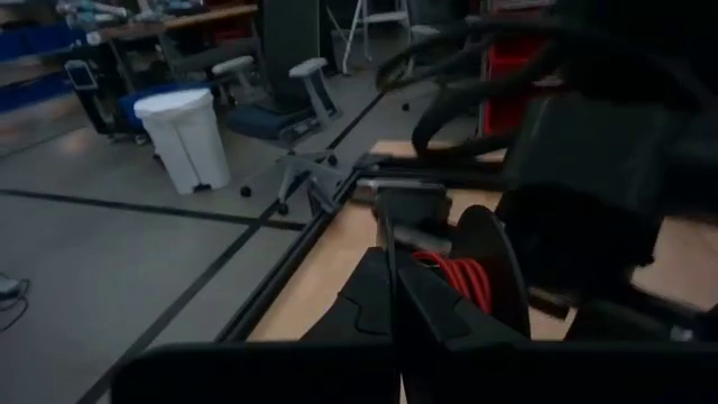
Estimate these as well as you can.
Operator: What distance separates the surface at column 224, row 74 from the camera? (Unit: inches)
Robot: ~87.9 in.
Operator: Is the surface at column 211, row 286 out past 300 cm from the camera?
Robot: No.
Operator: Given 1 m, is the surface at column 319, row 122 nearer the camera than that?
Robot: No.
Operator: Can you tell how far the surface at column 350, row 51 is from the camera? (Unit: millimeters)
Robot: ~4784 mm.
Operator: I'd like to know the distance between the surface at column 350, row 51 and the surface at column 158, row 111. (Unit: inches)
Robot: ~127.2 in.
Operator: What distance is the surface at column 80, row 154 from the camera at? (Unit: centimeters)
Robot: ~342.1 cm.
